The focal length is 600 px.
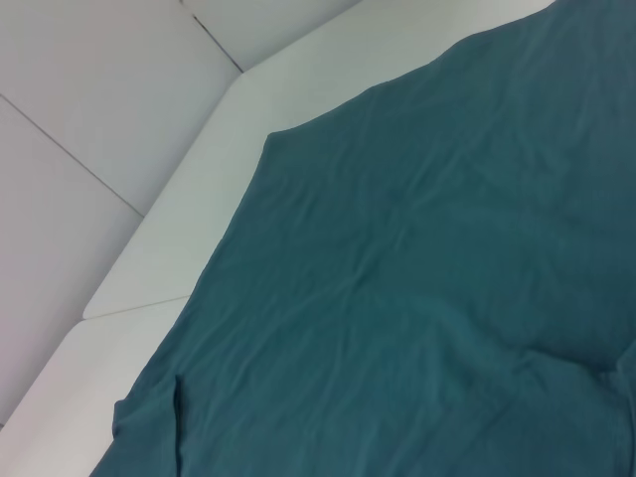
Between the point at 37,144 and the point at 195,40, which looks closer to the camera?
the point at 37,144

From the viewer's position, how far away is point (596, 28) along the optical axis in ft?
1.694

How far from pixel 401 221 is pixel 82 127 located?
703 millimetres

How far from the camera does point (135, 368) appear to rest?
66.6 cm

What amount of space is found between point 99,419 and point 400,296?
380mm

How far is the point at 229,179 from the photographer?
0.876m

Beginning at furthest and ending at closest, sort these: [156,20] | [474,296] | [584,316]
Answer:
[156,20]
[474,296]
[584,316]

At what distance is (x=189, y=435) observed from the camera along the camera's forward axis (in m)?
0.502

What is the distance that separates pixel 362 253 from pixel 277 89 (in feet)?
1.834

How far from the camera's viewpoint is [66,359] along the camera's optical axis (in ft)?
2.709

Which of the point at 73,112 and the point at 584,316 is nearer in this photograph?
the point at 584,316

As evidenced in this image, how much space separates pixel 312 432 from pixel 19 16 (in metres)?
0.876

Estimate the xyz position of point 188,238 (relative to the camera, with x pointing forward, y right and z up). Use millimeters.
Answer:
(823, -185, 5)

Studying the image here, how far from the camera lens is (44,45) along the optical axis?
0.985 meters

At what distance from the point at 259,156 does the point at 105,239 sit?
1.092ft

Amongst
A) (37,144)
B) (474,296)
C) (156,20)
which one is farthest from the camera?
(156,20)

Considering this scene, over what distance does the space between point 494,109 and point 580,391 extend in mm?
297

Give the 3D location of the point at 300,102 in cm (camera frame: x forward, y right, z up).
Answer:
(88.7, -3.4, 20.4)

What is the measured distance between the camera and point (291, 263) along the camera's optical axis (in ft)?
1.922

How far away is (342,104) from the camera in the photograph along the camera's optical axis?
2.521 feet

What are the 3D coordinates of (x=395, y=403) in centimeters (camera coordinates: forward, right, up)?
(38.2, 4.5, -10.3)

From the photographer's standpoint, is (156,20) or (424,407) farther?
(156,20)

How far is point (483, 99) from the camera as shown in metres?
0.556
